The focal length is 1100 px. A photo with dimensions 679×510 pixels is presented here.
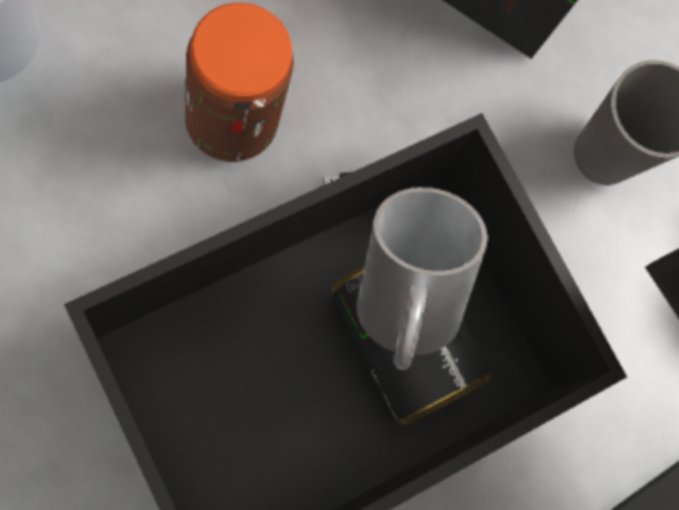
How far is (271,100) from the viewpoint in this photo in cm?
72.0

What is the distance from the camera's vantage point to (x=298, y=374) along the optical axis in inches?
31.57

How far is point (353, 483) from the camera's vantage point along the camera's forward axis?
0.790 meters

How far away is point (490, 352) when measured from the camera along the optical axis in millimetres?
825

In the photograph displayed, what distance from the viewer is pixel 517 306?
0.816 metres

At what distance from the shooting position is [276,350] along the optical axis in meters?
0.803

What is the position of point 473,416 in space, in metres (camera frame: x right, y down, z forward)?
(0.099, 0.119, 0.813)

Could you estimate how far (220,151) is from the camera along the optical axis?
0.804 m

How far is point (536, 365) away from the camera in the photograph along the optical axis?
828mm

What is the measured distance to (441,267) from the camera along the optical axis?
28.92 inches
